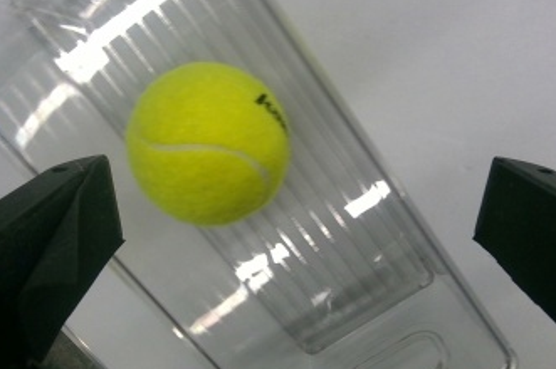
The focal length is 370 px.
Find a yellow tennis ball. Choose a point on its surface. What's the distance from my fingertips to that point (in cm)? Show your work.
Where the fingertips would meet: pixel (298, 175), depth ≈ 10.8 cm
Yellow tennis ball: pixel (207, 143), depth ≈ 12.7 cm
Ahead = object depth − fingertip depth = 12.7 − 10.8 = 1.9 cm
Right of the fingertips ≈ -3.1 cm
Down from the fingertips ≈ -1.2 cm
Straight-line distance = √(ahead² + right² + down²) = √(1.9² + (-3.1)² + (-1.2)²) = 3.8 cm
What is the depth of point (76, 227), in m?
0.07
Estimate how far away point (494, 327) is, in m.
0.22
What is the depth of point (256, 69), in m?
0.18
